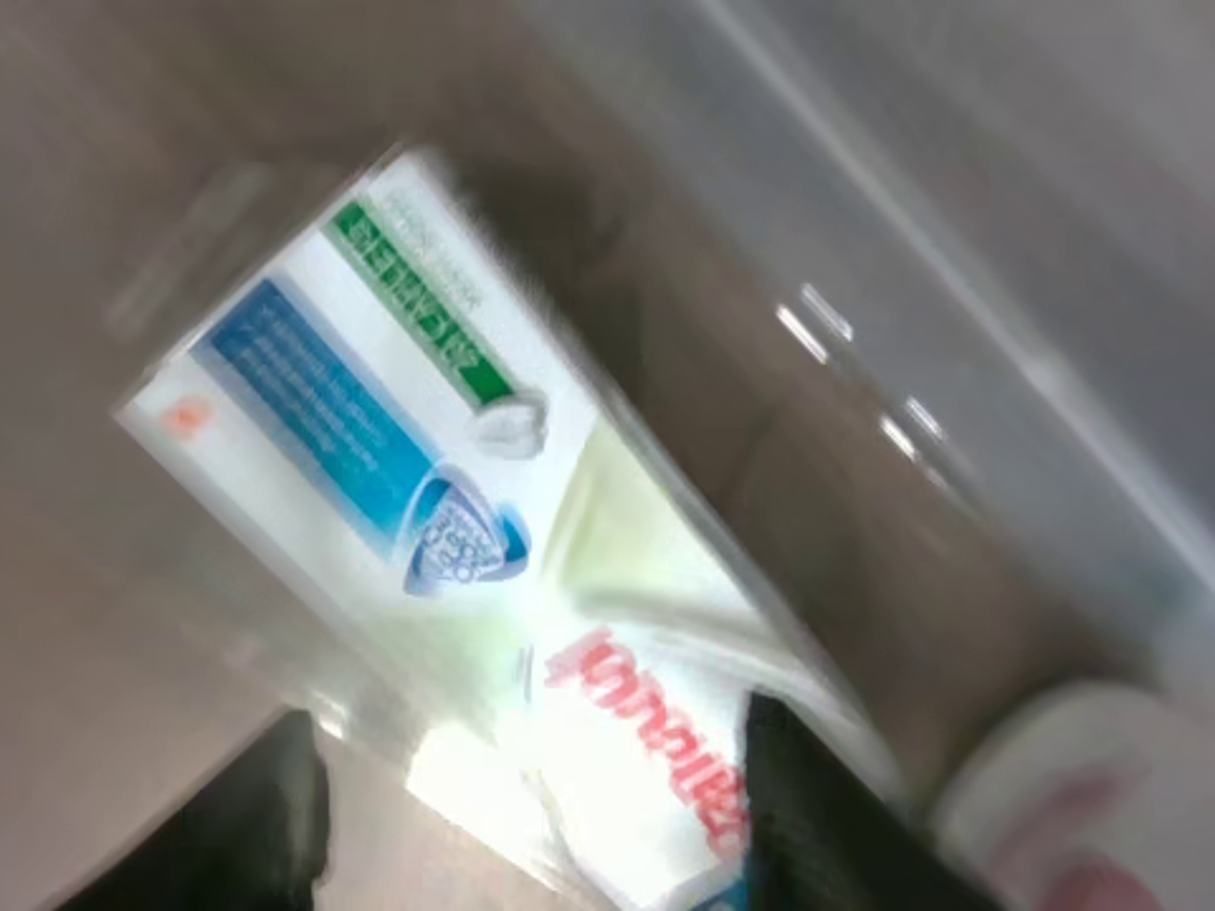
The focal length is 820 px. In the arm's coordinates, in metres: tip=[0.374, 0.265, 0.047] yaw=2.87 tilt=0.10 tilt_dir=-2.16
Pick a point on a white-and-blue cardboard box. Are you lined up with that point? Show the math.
White-and-blue cardboard box: at (429, 482)
Spot straight below the gripper: (491, 641)
Error right in the picture ≈ -0.009 m
Error up in the picture ≈ 0.024 m
Picture right, in the arm's axes = (cos(yaw), sin(yaw)) = (cos(2.87), sin(2.87)) = (-0.963, 0.268)
Picture up, in the arm's axes = (-sin(yaw), cos(yaw)) = (-0.268, -0.963)
Move = error right × picture right + error up × picture up = -0.009 × (-0.963, 0.268) + 0.024 × (-0.268, -0.963) = (0.002, -0.026) m
New position = tip + move = (0.374, 0.265) + (0.002, -0.026) = (0.376, 0.239) m
Length of the move = √(0.002² + (-0.026)²) = 0.026 m
Lined up (within 0.02 m)? 0.026 ≥ 0.02, so no
